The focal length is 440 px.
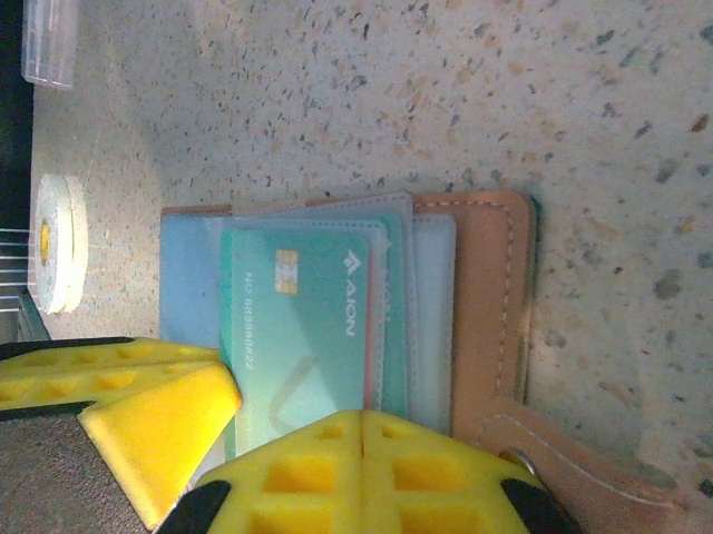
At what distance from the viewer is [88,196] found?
1.007 ft

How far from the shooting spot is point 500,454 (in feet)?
0.25

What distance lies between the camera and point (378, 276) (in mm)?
90

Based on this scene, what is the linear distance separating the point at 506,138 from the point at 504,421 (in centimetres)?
5.1

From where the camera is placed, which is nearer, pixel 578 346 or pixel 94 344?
pixel 578 346

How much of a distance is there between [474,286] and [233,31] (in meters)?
0.13

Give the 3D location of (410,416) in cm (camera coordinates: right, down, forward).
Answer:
(1.1, 3.0, 8.9)

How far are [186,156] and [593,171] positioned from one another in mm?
161

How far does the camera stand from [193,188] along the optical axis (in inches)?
7.01

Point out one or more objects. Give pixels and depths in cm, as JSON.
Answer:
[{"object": "tan cover", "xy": [491, 300], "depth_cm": 7.8}, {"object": "pocket", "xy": [306, 323], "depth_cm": 10.3}, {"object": "white disc", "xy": [56, 239], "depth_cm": 34.4}]

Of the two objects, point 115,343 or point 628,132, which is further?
point 115,343

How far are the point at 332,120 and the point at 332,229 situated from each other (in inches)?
1.37

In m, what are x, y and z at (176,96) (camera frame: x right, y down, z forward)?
(-0.080, -0.077, 0.190)

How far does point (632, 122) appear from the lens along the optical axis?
0.07m

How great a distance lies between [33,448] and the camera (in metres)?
0.09

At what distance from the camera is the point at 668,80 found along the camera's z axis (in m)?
0.06

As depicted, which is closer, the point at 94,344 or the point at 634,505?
the point at 634,505

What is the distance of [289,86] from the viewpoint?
5.06 inches
